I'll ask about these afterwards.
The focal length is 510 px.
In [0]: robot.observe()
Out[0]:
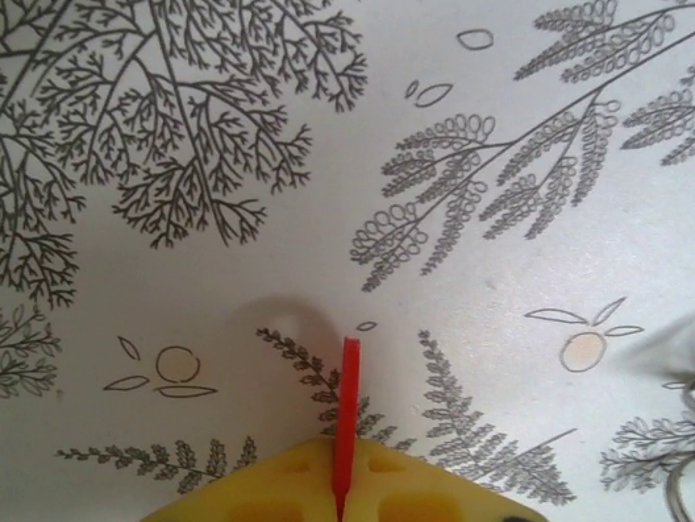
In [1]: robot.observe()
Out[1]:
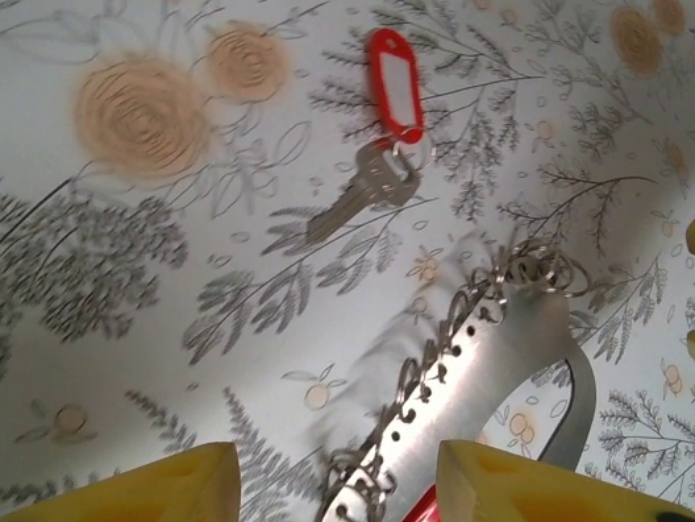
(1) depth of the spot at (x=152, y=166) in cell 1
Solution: 157 millimeters.
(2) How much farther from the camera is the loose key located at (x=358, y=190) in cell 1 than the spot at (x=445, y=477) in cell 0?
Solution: 114 millimeters.
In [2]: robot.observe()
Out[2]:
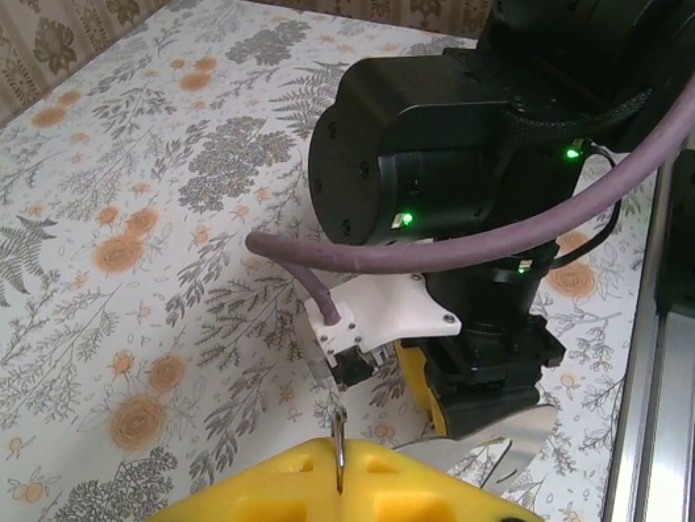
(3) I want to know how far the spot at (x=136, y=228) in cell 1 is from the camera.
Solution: 152 millimeters.
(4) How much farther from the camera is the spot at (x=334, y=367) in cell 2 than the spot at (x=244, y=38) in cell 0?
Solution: 171 millimeters.
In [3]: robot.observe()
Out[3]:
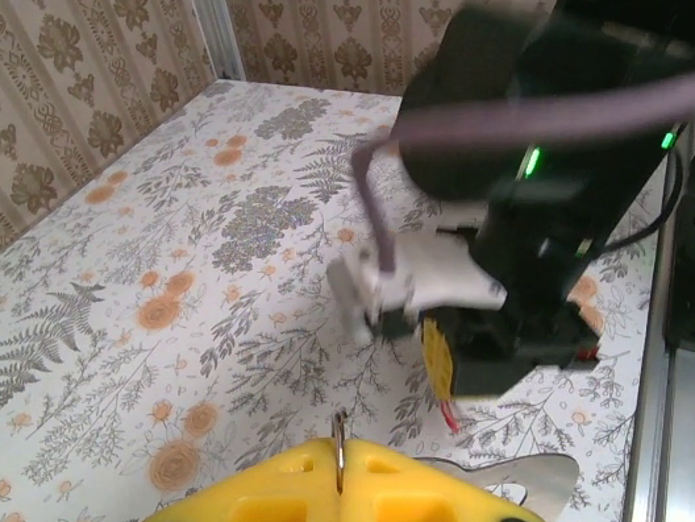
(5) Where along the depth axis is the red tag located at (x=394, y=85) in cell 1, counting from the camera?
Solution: 201 millimeters.
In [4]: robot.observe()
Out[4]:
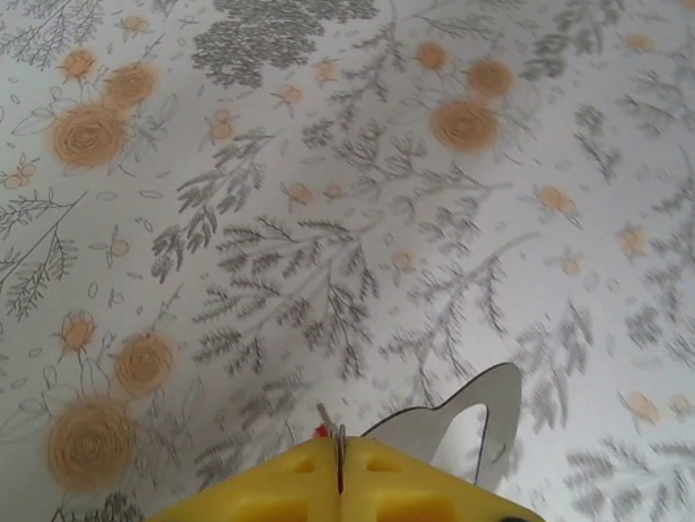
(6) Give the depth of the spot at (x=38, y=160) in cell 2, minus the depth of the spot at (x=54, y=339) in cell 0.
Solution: 478 millimeters.
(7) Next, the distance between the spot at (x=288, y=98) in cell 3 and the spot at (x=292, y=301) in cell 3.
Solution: 443 millimeters.
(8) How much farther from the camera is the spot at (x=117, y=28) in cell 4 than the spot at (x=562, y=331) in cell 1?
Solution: 106 millimeters.
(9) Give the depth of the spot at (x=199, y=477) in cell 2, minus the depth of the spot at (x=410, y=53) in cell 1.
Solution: 130 millimeters.
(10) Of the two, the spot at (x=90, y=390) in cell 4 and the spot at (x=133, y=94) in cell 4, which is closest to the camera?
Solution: The spot at (x=90, y=390) in cell 4.
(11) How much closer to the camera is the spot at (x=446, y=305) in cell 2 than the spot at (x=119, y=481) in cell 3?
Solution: 137 millimeters.
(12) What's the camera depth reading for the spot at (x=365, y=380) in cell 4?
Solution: 245 millimeters.
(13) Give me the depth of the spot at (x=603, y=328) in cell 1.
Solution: 234 millimeters.
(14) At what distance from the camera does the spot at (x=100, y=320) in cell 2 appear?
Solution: 421 millimeters.
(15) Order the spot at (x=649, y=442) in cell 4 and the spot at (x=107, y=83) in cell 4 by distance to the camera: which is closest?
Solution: The spot at (x=649, y=442) in cell 4.
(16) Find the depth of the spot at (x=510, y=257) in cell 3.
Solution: 253 millimeters.
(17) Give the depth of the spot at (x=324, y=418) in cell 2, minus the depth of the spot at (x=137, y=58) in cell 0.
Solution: 286 millimeters.
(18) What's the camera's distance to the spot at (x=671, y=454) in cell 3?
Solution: 362 millimeters.
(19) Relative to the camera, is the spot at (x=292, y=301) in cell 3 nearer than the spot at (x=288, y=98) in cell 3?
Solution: Yes.
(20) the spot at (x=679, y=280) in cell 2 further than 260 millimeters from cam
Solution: Yes.
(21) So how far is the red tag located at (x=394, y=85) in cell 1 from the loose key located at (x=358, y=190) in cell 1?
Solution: 47 millimeters.
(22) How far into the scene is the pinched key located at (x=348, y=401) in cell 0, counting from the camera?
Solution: 81 millimeters.
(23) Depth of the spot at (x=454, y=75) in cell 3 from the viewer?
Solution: 181 millimeters.
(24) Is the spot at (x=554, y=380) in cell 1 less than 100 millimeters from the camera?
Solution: No.
